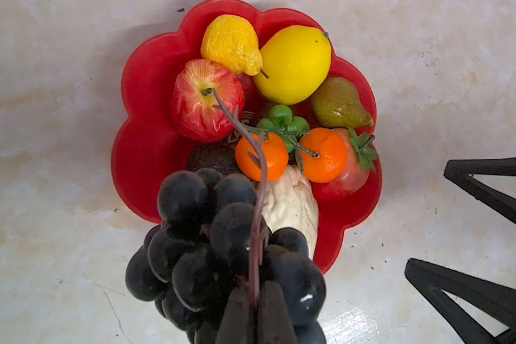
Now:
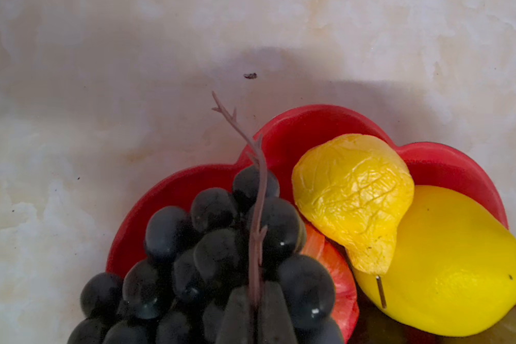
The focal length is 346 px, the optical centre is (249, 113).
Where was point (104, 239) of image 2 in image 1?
[113, 109]
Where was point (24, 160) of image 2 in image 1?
[57, 74]
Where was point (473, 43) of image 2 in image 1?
out of view
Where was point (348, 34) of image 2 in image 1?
out of view
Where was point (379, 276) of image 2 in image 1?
[266, 73]
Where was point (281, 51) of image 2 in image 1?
out of view
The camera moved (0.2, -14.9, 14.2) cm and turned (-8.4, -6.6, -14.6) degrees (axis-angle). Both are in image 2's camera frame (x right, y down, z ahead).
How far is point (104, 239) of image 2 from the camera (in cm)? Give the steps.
Same point in image 1: (113, 109)
Lens distortion: small, but non-square pixels can throw off triangulation
Estimated depth ≈ 19.9 cm
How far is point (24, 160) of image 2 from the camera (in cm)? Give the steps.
Same point in image 1: (57, 74)
Lens distortion: small
Corrected for the turn = (57, 74) rotated by (8.4, 6.6, 14.6) degrees = (122, -17)
Disparity in y = -17 - 160 = -177 px
Pixels from centre = -17 - 113 = -130 px
Depth = (focal length · move down - pixels from centre · move ahead) / disparity = (346 · (-14.9) - (-130) · 14.2) / (-177) = (-5155.4 - (-1846)) / (-177) = -3309.4 / (-177) = 18.7 cm
